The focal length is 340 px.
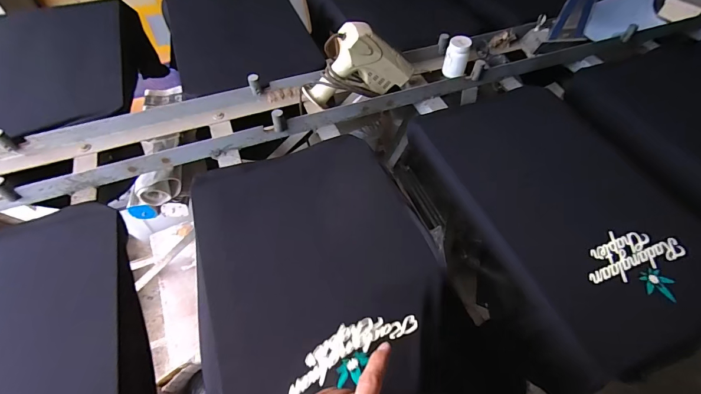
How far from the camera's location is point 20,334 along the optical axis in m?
0.693

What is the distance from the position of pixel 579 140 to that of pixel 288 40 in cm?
114.1

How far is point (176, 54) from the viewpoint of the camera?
1221 millimetres

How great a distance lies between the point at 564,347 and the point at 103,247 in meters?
0.966

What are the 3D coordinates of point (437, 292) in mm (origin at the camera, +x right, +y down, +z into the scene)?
(142, 156, 556)

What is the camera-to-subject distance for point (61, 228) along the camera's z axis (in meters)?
0.739

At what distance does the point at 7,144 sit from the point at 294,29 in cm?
101.8

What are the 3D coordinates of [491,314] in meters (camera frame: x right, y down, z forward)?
(0.584, 0.489, 1.415)

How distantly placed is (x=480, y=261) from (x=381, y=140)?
83.6 centimetres

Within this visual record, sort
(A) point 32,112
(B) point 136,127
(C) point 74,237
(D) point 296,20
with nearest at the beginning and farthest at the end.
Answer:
(C) point 74,237, (B) point 136,127, (A) point 32,112, (D) point 296,20

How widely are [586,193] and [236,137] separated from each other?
0.775 m

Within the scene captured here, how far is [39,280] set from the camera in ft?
2.361

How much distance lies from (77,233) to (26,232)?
0.085 m

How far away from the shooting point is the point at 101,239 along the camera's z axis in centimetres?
78.4

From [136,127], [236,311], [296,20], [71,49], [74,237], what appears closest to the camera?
[236,311]

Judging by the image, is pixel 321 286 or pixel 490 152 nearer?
pixel 321 286

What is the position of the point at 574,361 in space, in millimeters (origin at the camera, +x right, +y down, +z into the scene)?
(371, 273, 565)

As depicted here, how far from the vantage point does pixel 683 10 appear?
1101 millimetres

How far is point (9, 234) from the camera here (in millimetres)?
699

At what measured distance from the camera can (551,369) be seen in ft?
1.984

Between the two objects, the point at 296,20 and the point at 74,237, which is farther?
the point at 296,20

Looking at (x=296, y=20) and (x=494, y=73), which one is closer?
(x=494, y=73)

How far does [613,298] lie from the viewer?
0.595 metres
